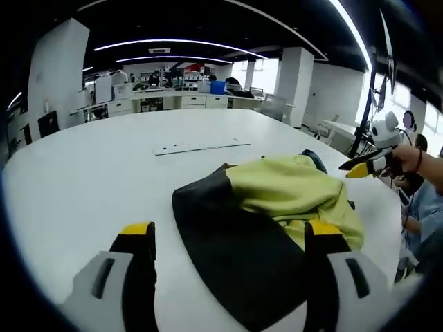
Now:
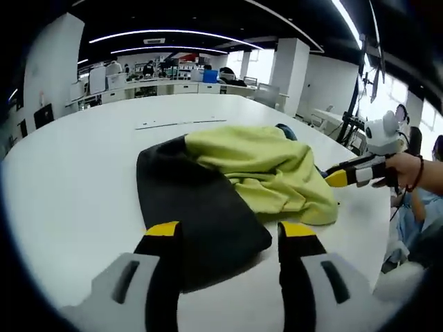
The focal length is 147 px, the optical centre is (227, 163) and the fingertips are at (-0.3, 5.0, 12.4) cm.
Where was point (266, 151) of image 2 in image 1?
[308, 190]
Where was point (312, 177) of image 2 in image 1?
[347, 212]
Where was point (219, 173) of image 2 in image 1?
[266, 216]
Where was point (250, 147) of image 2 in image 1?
[292, 187]
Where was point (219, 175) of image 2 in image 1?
[267, 219]
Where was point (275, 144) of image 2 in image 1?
[314, 181]
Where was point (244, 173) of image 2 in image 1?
[291, 215]
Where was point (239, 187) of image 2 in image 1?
[289, 231]
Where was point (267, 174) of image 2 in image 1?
[310, 214]
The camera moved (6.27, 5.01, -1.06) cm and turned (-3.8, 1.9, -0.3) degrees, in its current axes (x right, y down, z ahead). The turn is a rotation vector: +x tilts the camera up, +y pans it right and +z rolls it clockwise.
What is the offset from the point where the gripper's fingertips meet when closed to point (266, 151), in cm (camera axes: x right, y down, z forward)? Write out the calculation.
In image 1: (308, 190)
Lens distortion: too large to triangulate
Estimated depth ≈ 23.4 cm
Right of the camera = (x − centre x) × depth ÷ focal length = (266 − 227) × 23.4 ÷ 147 = 6.2 cm
Down from the camera = (y − centre y) × depth ÷ focal length = (151 − 163) × 23.4 ÷ 147 = -1.9 cm
Offset = (right, down, depth) − fingertips = (6.2, -1.9, 23.4) − (-0.3, 5.0, 12.4) = (6.5, -6.9, 11.0) cm
Would the fingertips close on that exact spot? no
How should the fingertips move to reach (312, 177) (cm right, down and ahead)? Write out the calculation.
In image 1: (347, 212)
Lens distortion: too large to triangulate
Estimated depth ≈ 19.3 cm
Right of the camera ≈ 12.7 cm
Down from the camera ≈ 2.1 cm
Offset = (right, down, depth) − fingertips = (12.7, 2.1, 19.3) − (-0.3, 5.0, 12.4) = (13.0, -2.9, 6.9) cm
Would the fingertips close on that exact spot? no
